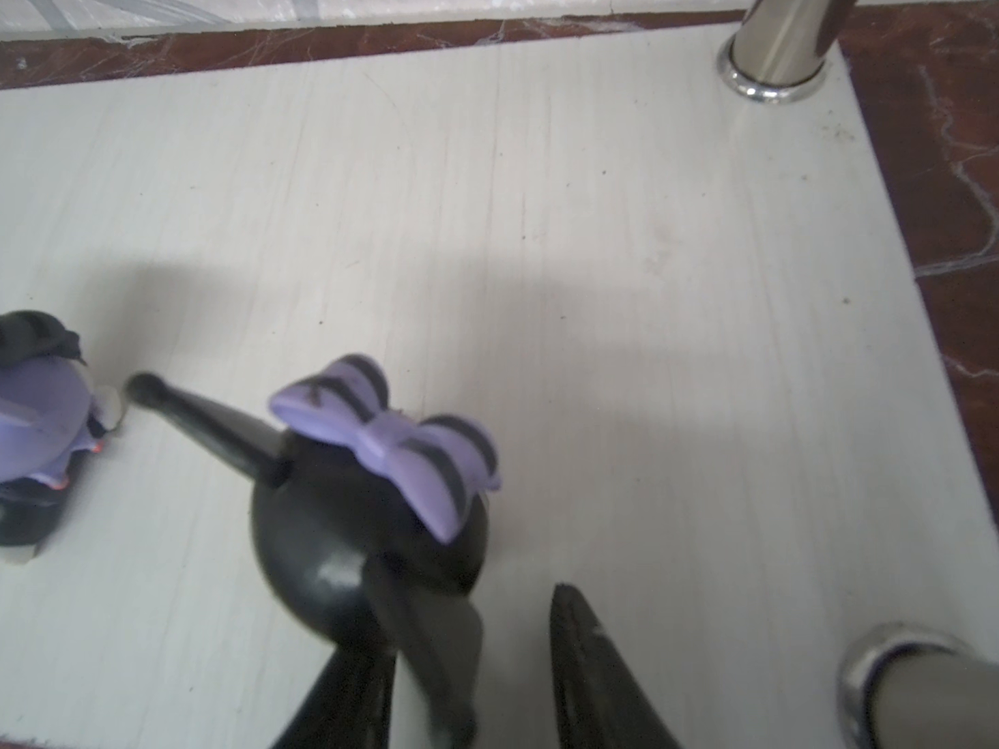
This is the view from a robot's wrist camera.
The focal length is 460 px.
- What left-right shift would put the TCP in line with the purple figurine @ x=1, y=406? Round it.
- Left: 10 cm.
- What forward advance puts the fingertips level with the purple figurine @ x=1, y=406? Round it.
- 2 cm.
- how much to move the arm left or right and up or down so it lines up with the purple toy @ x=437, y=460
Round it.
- Left: 0 cm, up: 5 cm.
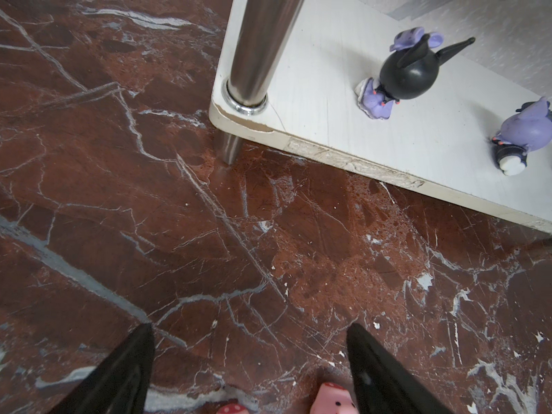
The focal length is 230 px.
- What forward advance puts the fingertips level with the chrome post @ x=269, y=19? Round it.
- 6 cm.
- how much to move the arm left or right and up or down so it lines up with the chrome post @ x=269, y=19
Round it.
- Right: 1 cm, up: 11 cm.
